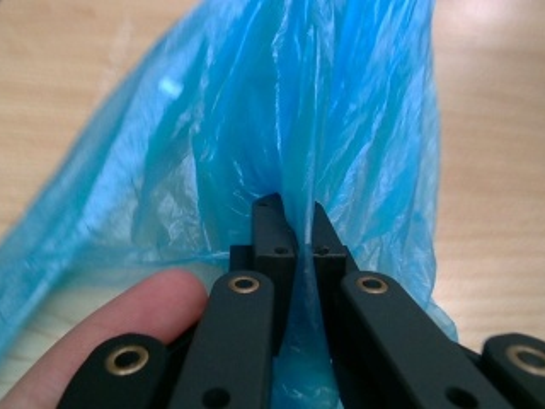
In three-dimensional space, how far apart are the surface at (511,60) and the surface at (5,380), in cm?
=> 31.2 cm.
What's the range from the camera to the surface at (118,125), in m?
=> 0.157 m.
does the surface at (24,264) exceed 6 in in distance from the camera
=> No.
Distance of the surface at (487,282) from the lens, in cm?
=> 14.7 cm.
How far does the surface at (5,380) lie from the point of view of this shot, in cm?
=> 8.7 cm.
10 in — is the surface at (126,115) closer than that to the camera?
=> Yes.
